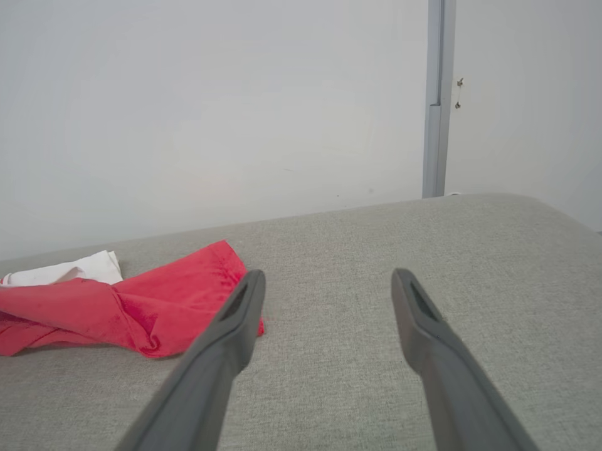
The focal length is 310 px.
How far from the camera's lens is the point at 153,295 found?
0.878 feet

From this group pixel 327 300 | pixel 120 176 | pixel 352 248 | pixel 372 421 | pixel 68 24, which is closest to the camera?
pixel 372 421

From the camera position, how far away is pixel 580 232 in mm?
320

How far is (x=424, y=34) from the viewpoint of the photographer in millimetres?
489

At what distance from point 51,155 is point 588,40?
3.358ft

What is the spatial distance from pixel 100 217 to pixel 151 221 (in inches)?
3.81

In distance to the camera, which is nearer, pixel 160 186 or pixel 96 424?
pixel 96 424

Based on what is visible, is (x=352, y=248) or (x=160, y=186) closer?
(x=352, y=248)

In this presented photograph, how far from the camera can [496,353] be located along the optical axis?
20.2cm

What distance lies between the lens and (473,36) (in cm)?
53.3

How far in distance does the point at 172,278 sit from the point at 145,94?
0.387 metres

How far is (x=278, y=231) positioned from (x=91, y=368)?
0.227m

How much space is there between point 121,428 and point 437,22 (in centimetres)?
67.6

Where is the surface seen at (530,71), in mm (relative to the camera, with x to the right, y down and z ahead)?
(444, -300, 560)

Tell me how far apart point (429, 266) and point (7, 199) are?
760 millimetres

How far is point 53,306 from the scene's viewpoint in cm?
23.7

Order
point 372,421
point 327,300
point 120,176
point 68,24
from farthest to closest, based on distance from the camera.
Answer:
1. point 120,176
2. point 68,24
3. point 327,300
4. point 372,421

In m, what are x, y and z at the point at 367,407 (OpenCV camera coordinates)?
(0.041, 0.113, 0.189)

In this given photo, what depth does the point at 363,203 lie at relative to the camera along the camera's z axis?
0.618 metres

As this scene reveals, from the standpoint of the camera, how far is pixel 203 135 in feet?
1.826

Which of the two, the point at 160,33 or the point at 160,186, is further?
the point at 160,186

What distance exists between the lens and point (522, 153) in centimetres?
63.7

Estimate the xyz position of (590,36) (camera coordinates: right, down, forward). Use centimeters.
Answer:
(55.1, -36.3, 53.1)
